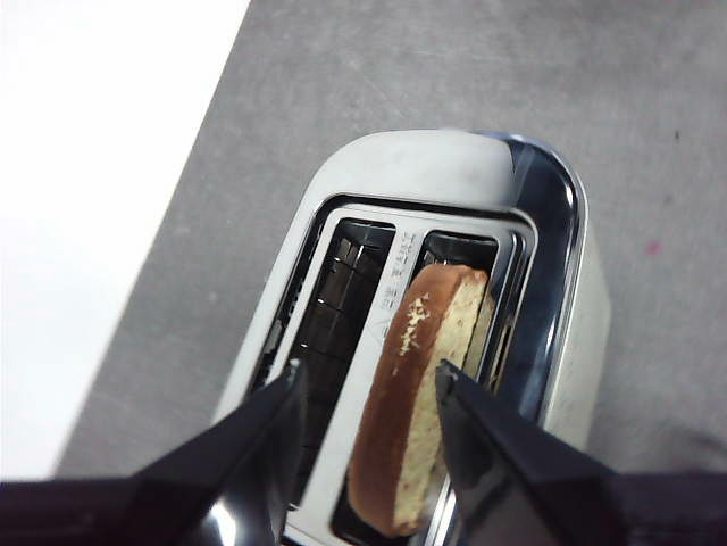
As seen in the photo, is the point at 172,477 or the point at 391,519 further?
the point at 391,519

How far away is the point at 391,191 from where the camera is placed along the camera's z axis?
27.1 centimetres

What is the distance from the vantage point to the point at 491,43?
1.655ft

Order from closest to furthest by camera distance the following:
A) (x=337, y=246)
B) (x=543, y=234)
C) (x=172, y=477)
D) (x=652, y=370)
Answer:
1. (x=172, y=477)
2. (x=543, y=234)
3. (x=337, y=246)
4. (x=652, y=370)

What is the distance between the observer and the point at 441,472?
0.668 feet

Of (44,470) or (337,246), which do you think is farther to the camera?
(44,470)

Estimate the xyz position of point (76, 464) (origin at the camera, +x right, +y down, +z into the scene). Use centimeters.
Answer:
(-32.3, 20.9, 56.7)

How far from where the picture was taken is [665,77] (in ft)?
1.351

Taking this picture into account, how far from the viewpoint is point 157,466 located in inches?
3.27

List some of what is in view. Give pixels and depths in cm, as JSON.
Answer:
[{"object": "bread", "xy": [423, 387], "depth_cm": 17.8}]

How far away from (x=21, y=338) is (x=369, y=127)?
0.412 metres

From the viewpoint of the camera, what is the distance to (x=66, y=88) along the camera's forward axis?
1.723 ft

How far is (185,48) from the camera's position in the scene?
0.641 metres

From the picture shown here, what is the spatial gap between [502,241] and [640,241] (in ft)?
0.663

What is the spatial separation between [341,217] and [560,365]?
13.6 centimetres

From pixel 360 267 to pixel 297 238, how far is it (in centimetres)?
4.1

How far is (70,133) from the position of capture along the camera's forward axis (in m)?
0.536

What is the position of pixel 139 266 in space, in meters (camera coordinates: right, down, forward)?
(-0.283, -0.008, 0.629)
